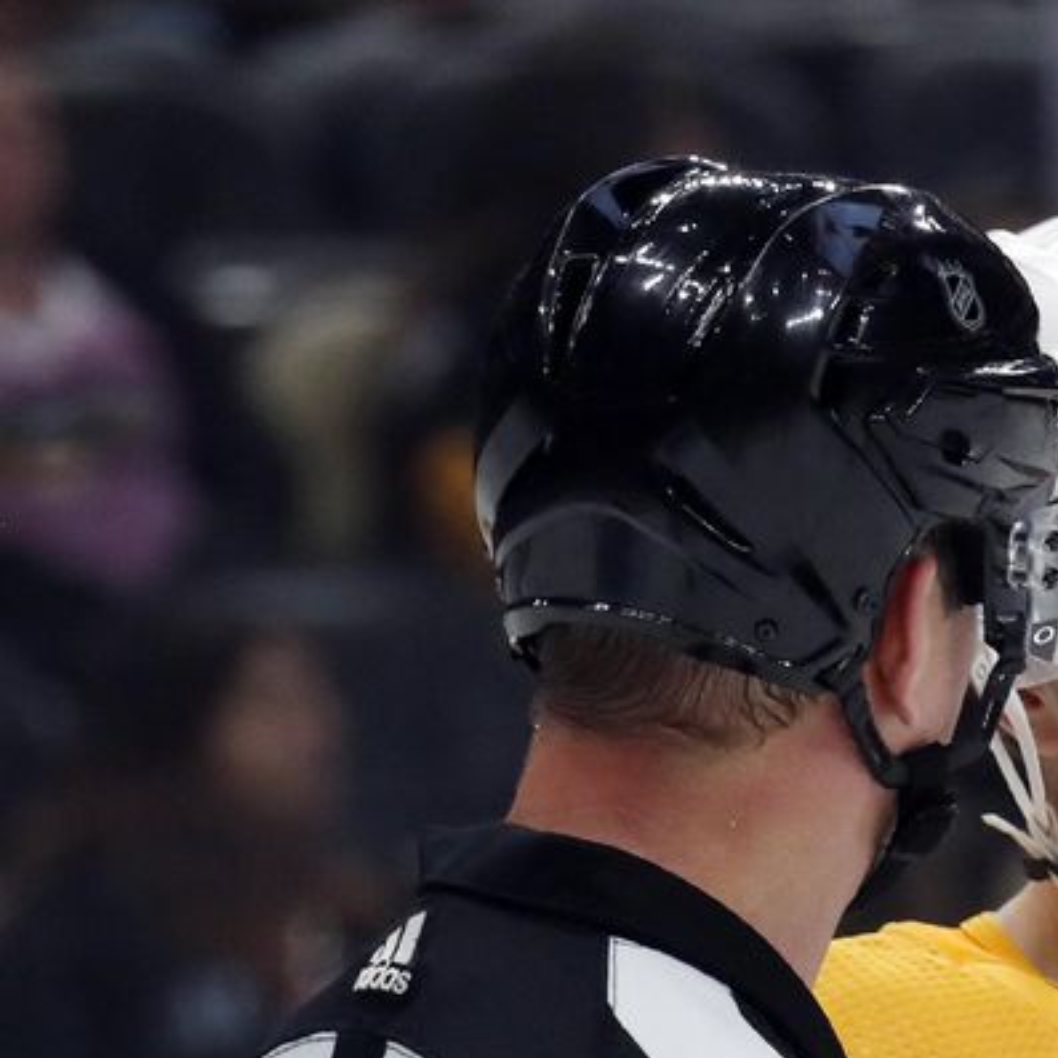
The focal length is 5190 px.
Please check if the black hockey helmet at (763, 425)'s width goes beyond 0.9 feet.
A. Yes
B. No
B. No
